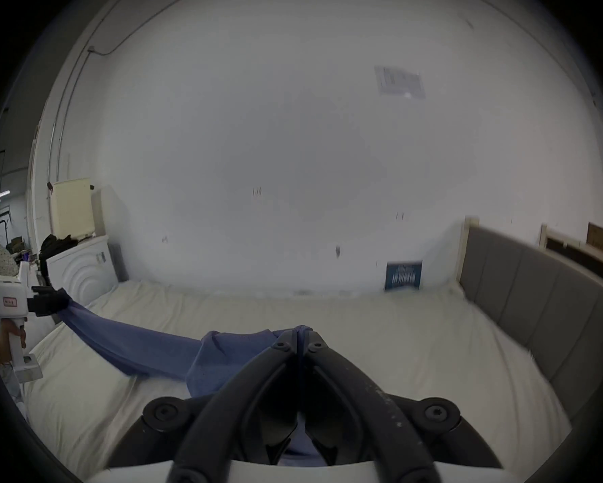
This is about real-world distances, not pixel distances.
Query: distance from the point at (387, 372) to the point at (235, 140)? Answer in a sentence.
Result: The point at (235, 140) lies at a distance from the point at (387, 372) of about 1010 mm.
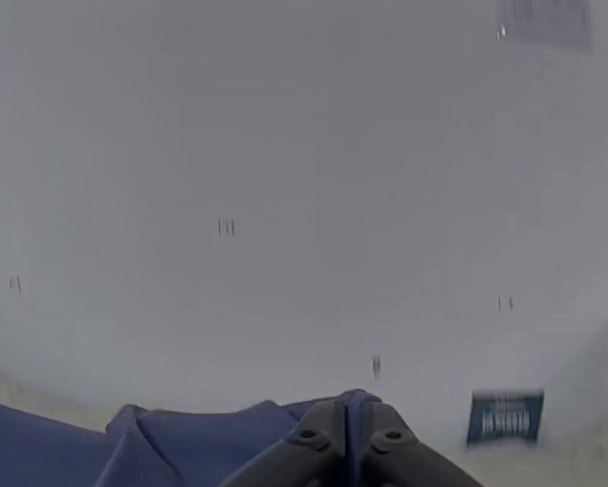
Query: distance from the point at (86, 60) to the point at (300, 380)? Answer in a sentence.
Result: The point at (300, 380) lies at a distance from the point at (86, 60) of about 915 mm.
